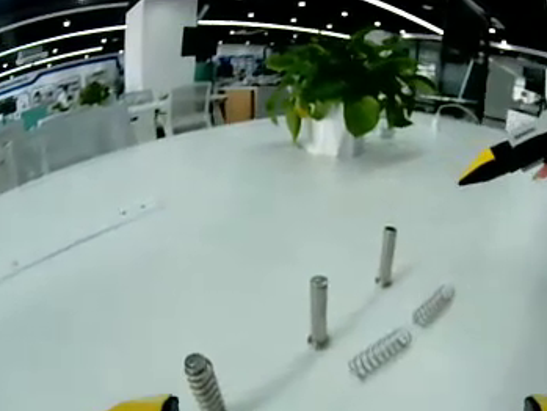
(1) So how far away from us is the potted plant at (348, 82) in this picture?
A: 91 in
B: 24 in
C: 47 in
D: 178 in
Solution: B
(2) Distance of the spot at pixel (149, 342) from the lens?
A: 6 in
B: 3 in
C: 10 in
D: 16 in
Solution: C
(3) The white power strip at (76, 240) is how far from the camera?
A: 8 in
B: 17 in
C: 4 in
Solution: B
